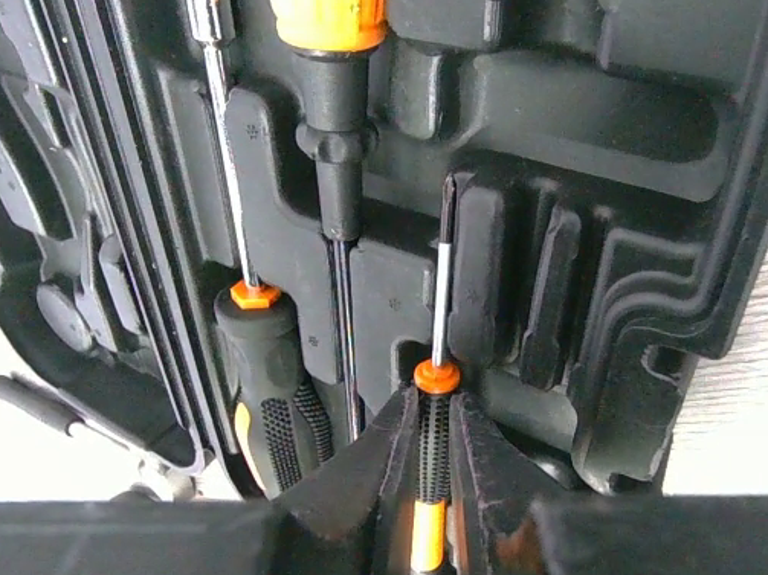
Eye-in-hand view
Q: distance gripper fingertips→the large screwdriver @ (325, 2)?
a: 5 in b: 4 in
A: b
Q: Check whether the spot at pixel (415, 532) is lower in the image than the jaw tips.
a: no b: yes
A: b
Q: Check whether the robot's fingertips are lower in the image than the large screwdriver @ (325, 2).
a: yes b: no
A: a
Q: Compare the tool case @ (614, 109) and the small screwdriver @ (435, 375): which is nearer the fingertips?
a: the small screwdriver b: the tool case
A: a
